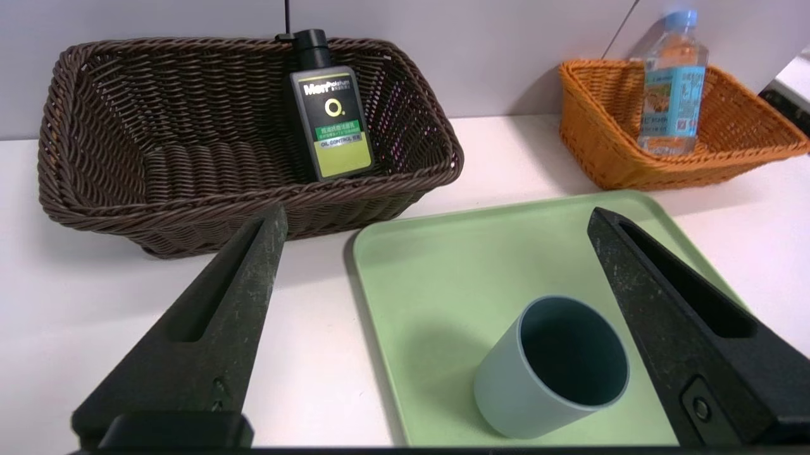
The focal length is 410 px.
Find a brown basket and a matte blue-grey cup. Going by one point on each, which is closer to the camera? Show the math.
Brown basket: at (169, 157), depth ≈ 39.6 cm
Matte blue-grey cup: at (552, 375), depth ≈ 30.3 cm
Comparison: 30.3 < 39.6
Closer to the camera: matte blue-grey cup
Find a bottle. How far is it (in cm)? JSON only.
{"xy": [676, 59], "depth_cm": 49.1}
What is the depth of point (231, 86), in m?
0.393
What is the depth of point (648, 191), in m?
0.525
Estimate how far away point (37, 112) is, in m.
0.381
